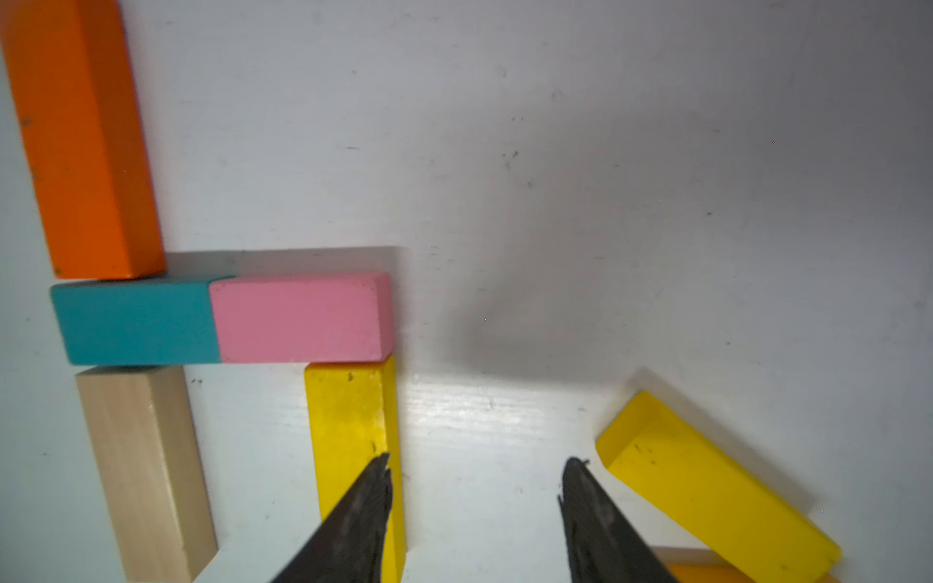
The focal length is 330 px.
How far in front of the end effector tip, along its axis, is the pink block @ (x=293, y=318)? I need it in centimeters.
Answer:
3.4
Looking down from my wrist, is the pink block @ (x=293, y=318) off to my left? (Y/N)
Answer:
Y
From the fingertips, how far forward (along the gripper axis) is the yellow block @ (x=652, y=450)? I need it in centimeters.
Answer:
1.8
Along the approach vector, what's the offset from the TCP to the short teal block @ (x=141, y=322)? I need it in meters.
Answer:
0.035
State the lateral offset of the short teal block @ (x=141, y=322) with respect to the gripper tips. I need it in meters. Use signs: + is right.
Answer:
-0.116
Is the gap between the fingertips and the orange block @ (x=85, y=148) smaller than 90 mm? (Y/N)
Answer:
N
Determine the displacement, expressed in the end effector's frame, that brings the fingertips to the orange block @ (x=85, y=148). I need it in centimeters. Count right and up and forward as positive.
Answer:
-12.4, 7.9, 5.0
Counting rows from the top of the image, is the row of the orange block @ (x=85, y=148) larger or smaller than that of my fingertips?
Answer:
smaller
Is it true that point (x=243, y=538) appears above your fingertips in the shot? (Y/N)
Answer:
N
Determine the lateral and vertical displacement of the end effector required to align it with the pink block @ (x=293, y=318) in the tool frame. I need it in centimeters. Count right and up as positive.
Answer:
-6.0, 2.9
